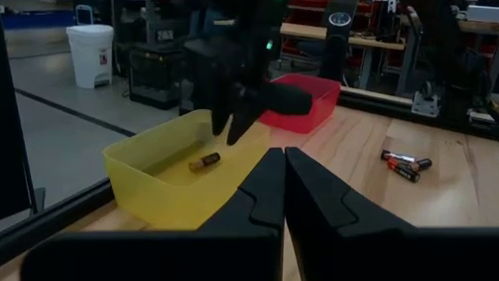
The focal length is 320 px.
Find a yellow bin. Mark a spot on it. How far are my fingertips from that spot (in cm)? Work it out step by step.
Where the fingertips would meet: pixel (284, 161), depth: about 11.0 cm
Yellow bin: pixel (172, 196), depth: about 31.4 cm
Ahead = object depth - fingertip depth = 31.4 - 11.0 = 20.4 cm
Right of the fingertips: about -9.1 cm
Down from the fingertips: about 7.0 cm
Distance = sqrt(ahead^2 + right^2 + down^2) = sqrt(20.4^2 + (-9.1)^2 + 7.0^2) = 23.4 cm
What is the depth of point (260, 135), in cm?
45.5
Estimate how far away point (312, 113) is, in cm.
58.4
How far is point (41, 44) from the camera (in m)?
4.495
